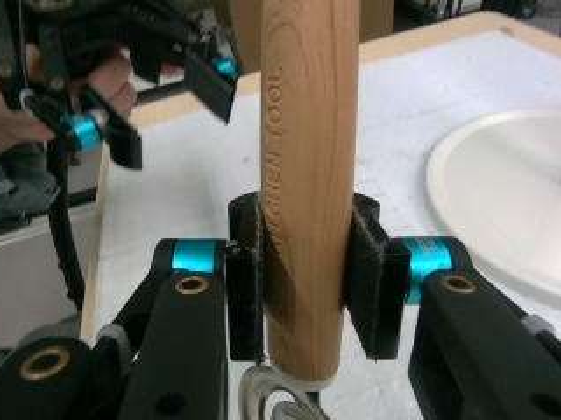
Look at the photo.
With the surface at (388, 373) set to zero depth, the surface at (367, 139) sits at 157 millimetres.
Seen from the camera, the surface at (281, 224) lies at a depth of 89 millimetres.
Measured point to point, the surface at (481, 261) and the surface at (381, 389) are 105 millimetres apart.
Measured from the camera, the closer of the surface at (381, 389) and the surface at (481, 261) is the surface at (381, 389).
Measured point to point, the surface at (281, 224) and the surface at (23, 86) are 171 millimetres apart.
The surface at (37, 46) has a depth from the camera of 196 millimetres.
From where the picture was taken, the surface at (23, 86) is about 182 millimetres away.
